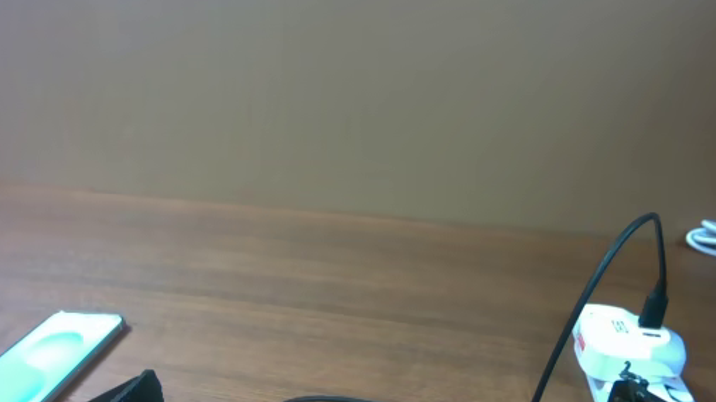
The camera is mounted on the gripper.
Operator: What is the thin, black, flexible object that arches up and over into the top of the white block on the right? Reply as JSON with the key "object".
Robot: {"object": "cable"}
Operator: Sideways distance, fingertips to the spot near 631,343 in mm?
Robot: Compared with the fingertips, the spot near 631,343 sits off to the side by 174 mm to the right.
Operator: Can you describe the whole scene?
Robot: A brown wood-grain surface runs up to a plain greyish-beige wall. On the right, a black cable is plugged into a white block, with a looped white item further back at the edge. A flat, pale turquoise object lies at the lower left, and dark gripper tips show along the bottom.
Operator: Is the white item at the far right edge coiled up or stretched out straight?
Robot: Coiled up
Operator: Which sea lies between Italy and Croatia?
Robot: The Adriatic Sea
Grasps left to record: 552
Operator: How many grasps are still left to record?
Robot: There are 552 grasps left to record.
Operator: How deep is the spot near 631,343 relative to the fingertips, in the gripper's pointing direction in mm?
Robot: For the fingertips to be even with the spot near 631,343, the arm must advance 192 mm.
